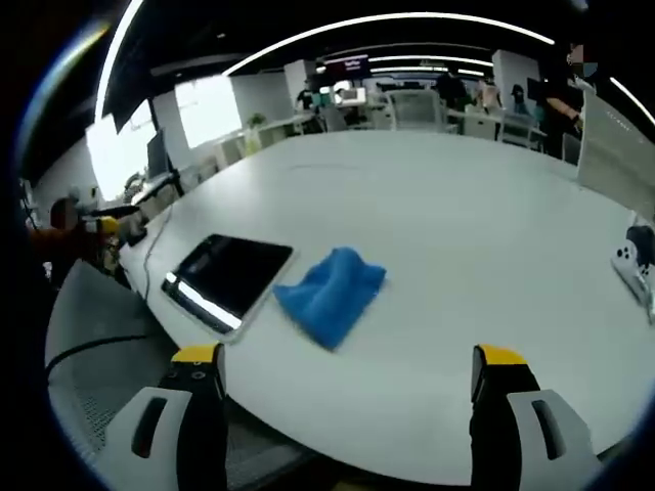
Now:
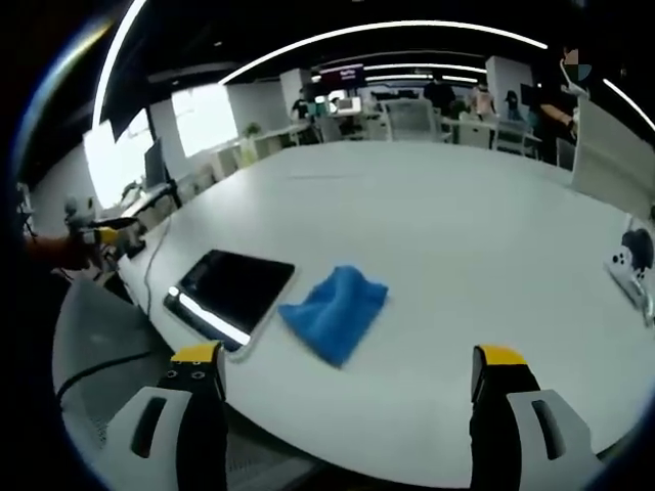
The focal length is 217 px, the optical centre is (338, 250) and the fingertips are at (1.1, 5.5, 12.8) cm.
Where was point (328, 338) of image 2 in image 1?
[322, 320]
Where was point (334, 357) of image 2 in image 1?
[328, 340]
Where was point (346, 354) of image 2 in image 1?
[340, 337]
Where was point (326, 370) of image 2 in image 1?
[320, 354]
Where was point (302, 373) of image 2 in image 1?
[295, 357]
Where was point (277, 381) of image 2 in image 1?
[269, 364]
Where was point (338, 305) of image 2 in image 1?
[334, 287]
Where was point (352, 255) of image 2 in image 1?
[351, 239]
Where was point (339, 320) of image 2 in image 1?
[334, 303]
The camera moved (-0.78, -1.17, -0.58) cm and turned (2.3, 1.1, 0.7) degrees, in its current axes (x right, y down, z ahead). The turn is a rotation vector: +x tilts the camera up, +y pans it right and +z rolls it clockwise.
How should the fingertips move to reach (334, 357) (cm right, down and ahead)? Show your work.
In image 1: (328, 340)
Lens distortion: small
With the camera's turn undone = (328, 340) rotated by (-2.3, -1.1, -0.7) degrees = (325, 351)
Parallax in x = 325 - 334 = -9 px, too small to triangulate
Depth by eye ≈ 18.5 cm
Right of the camera ≈ -0.4 cm
Down from the camera ≈ 10.0 cm
Offset = (right, down, depth) - fingertips = (-0.4, 10.0, 18.5) - (1.1, 5.5, 12.8) = (-1.5, 4.5, 5.7) cm
Between the fingers? no
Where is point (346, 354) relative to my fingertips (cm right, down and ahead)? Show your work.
In image 1: (340, 337)
Lens distortion: small
With the camera's turn undone = (340, 337) rotated by (-2.3, -1.1, -0.7) degrees = (337, 347)
Parallax in x = 337 - 346 = -9 px, too small to triangulate
Depth by eye ≈ 19.3 cm
Right of the camera ≈ 0.8 cm
Down from the camera ≈ 10.1 cm
Offset = (right, down, depth) - fingertips = (0.8, 10.1, 19.3) - (1.1, 5.5, 12.8) = (-0.3, 4.6, 6.5) cm
Between the fingers? no
